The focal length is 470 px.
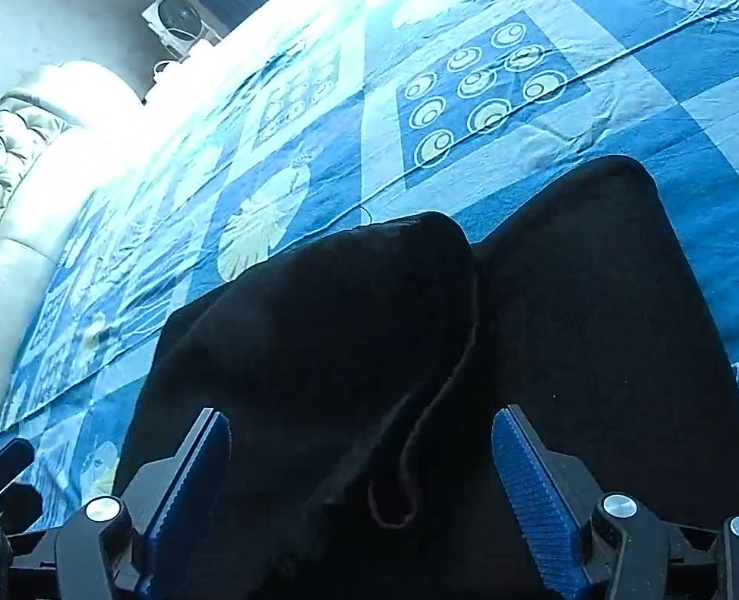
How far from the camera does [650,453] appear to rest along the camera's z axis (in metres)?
0.112

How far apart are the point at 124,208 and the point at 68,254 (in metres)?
0.399

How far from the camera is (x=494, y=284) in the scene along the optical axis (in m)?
0.176

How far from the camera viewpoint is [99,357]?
0.581 m

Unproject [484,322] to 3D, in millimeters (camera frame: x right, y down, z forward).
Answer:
(44, 9, 173)

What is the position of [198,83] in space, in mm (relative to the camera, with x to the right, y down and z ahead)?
(-496, -628, 1185)

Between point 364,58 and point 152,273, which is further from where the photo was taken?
point 152,273

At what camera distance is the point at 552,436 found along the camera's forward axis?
0.131 m

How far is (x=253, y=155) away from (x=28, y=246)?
3.556 ft

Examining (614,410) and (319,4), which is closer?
(614,410)

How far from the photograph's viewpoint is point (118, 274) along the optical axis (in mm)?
707

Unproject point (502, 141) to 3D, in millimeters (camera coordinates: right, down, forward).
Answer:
(86, -102, 280)

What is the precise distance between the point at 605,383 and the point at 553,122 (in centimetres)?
19.2

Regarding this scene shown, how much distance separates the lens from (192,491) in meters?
0.088

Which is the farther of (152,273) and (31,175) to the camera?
(31,175)

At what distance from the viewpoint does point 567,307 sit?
5.96 inches

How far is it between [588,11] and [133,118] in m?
1.927

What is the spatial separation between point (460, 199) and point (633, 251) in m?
0.146

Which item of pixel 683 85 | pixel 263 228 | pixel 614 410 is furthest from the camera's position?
pixel 263 228

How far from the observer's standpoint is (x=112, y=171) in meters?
1.425

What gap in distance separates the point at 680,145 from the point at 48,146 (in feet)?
5.984

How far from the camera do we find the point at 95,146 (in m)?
1.480

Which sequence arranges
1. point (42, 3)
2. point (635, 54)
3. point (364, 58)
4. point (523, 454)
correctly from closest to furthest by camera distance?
point (523, 454) < point (635, 54) < point (364, 58) < point (42, 3)
